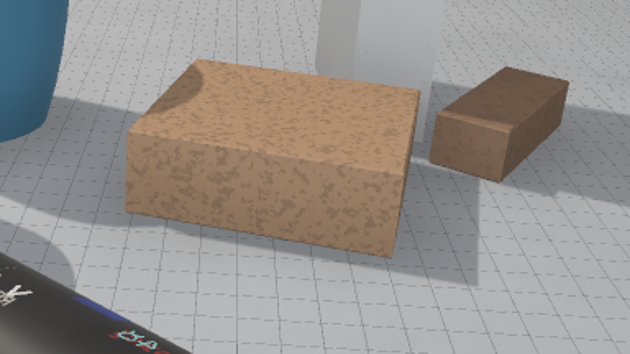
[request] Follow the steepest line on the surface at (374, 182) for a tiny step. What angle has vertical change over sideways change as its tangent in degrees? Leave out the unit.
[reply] 90
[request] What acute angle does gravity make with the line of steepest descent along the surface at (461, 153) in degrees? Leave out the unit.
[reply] 0
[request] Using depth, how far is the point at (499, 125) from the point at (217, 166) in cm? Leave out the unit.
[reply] 13.3
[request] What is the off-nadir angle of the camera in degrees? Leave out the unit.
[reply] 66
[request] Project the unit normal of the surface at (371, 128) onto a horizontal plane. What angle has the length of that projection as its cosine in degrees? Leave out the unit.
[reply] 90
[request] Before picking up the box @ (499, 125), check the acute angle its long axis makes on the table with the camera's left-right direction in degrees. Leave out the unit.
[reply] 61
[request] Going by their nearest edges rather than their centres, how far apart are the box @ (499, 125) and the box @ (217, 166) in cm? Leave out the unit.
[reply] 0.8
